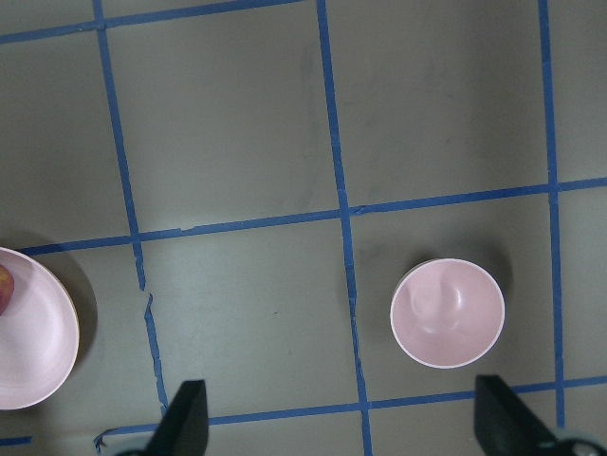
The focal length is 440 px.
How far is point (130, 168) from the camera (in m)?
0.503
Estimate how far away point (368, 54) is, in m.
0.480
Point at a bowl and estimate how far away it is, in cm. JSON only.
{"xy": [448, 309], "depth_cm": 51.7}
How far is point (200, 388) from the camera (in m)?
0.138
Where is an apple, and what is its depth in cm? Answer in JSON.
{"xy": [7, 282], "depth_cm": 49.3}
